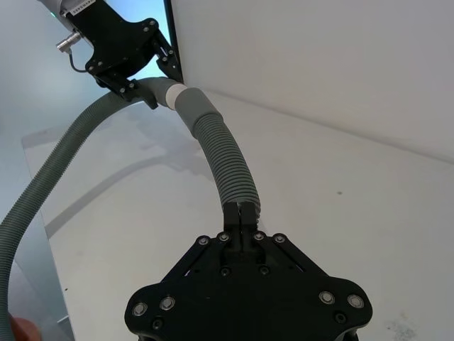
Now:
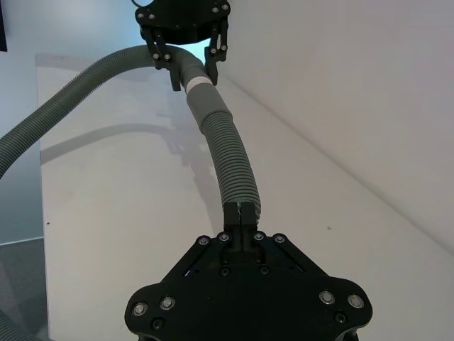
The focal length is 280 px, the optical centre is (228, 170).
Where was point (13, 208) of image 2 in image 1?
[55, 284]
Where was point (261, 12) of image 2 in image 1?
[204, 18]
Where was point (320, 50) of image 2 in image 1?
[270, 30]
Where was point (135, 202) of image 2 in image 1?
[143, 239]
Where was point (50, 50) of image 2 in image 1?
[33, 129]
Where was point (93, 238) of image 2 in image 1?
[111, 288]
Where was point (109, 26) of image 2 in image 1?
[77, 87]
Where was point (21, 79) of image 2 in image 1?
[19, 165]
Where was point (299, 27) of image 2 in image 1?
[242, 17]
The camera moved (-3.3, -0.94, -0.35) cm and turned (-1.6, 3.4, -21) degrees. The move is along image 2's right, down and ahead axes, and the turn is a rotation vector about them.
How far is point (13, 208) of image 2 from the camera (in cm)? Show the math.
Same point in image 1: (55, 284)
Lens distortion: small
With the camera's turn undone = (55, 284) rotated by (1.6, -3.4, 21) degrees = (3, 205)
Disparity in x = 3 - 13 = -10 px
Pixels from centre = 3 - 228 = -225 px
Depth = (focal length · move right - pixels from centre · move ahead) / disparity = (280 · (-3.3) - (-225) · (-0.35)) / (-10) = (-924 - 78.75) / (-10) = -1002.75 / (-10) = 100.3 cm
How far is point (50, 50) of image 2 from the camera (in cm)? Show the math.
Same point in image 1: (33, 129)
Lens distortion: small
With the camera's turn undone = (33, 129) rotated by (1.6, -3.4, 21) degrees = (37, 45)
Disparity in x = 37 - 50 = -13 px
Pixels from centre = 37 - 228 = -191 px
Depth = (focal length · move right - pixels from centre · move ahead) / disparity = (280 · (-3.3) - (-191) · (-0.35)) / (-13) = (-924 - 66.85) / (-13) = -990.85 / (-13) = 76.2 cm
